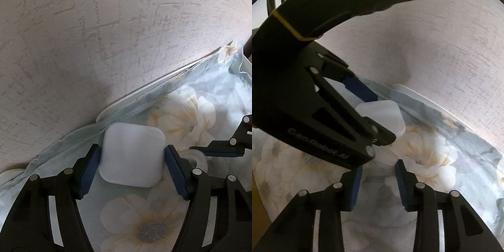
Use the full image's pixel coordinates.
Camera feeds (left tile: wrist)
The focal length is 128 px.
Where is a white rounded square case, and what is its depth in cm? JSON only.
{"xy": [133, 159], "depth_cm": 10.4}
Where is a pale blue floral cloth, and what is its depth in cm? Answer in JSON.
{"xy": [225, 103], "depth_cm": 16.2}
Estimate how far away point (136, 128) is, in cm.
11.1
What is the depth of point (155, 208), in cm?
10.7
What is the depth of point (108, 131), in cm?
10.9
